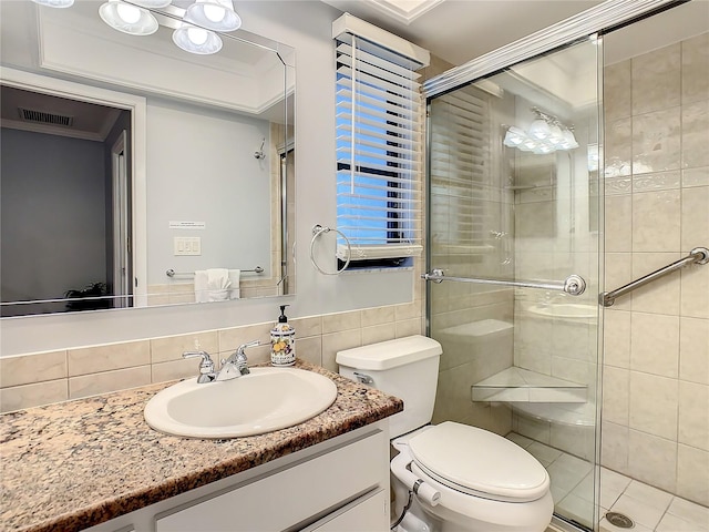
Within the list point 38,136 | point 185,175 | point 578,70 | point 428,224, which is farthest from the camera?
point 428,224

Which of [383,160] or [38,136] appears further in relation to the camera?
[383,160]

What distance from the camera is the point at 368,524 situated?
1.03 m

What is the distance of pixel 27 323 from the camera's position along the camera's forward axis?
3.36 ft

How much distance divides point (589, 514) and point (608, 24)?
1.85 meters

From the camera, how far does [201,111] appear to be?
1299 millimetres

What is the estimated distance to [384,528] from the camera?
108 centimetres

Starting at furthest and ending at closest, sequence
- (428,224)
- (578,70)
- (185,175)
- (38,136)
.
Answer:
(428,224) → (578,70) → (185,175) → (38,136)

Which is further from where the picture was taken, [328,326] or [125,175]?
[328,326]

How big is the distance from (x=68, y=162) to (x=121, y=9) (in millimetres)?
467

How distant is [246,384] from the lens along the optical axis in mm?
1215

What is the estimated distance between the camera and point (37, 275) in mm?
1030

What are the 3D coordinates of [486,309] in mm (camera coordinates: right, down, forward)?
(665, 220, 1991)

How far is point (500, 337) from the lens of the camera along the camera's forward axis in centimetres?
201

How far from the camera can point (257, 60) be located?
1394mm

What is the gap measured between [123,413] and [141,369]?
0.20 metres

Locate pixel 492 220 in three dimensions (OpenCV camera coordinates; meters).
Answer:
(0.67, -0.22, 1.92)

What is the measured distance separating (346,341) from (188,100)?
41.4 inches

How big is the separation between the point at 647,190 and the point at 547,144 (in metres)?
0.77

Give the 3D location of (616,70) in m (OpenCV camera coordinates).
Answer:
(1.41, -1.05, 2.13)

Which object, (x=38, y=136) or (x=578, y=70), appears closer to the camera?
(x=38, y=136)

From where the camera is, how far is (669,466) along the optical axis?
198 centimetres

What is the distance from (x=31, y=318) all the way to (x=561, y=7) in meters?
2.13
